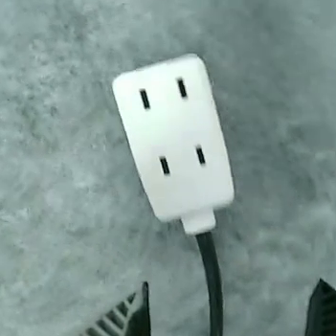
What's the grasp width for the white outlet block at (174, 137)?
27 mm
The white outlet block at (174, 137) length?
51 mm
